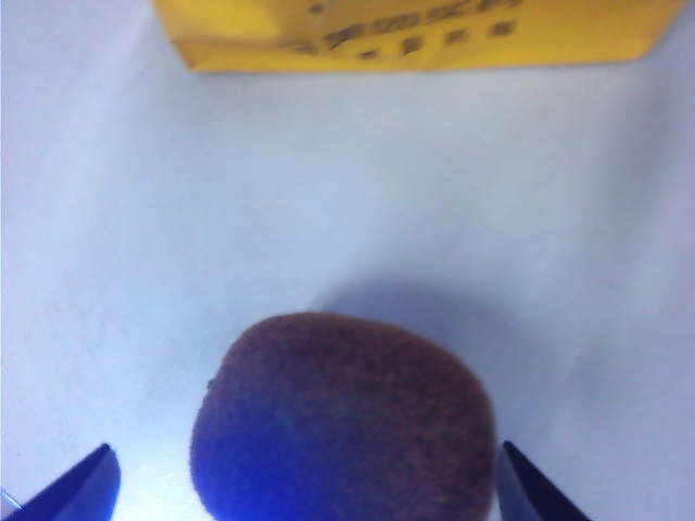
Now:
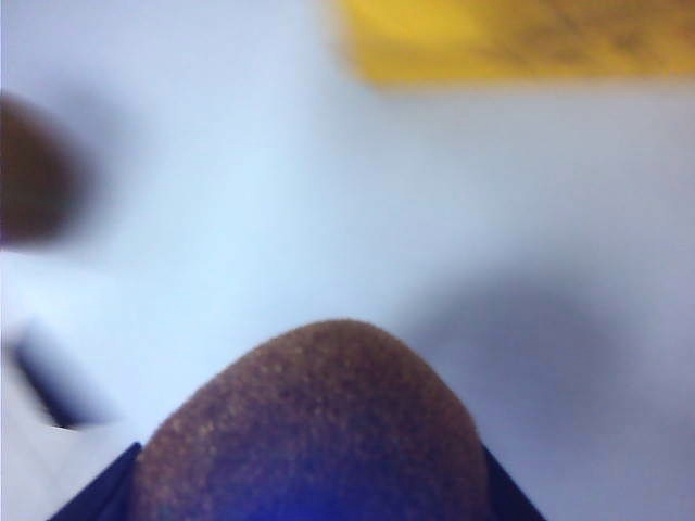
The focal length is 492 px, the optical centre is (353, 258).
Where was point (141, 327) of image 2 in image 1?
out of view
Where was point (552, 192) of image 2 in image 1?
[343, 153]
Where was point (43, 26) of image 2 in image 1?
out of view
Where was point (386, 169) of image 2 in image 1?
[193, 137]
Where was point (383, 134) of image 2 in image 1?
[189, 102]
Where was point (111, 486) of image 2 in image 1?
on the gripper
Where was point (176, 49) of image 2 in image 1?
out of view
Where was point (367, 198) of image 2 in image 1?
[177, 165]
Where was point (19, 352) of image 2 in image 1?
out of view
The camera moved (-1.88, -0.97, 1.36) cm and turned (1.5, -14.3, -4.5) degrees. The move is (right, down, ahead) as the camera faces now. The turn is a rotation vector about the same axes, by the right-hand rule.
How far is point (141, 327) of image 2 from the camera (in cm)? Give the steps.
In image 1: out of view, so can't triangulate
Depth by eye ≈ 19.5 cm
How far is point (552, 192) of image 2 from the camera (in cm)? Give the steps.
In image 1: (343, 153)
Lens distortion: small
Without the rotation = (343, 153) rotated by (-1.5, 14.3, 4.5) degrees = (476, 168)
Shift in x = 476 − 552 = -76 px
Pixels from centre = 476 − 353 = 123 px
Depth = (focal length × move right − pixels from centre × move ahead) / shift = (492 × (-1.88) − 123 × 1.36) / (-76) = (-924.96 − 167.28) / (-76) = -1092.24 / (-76) = 14.4 cm
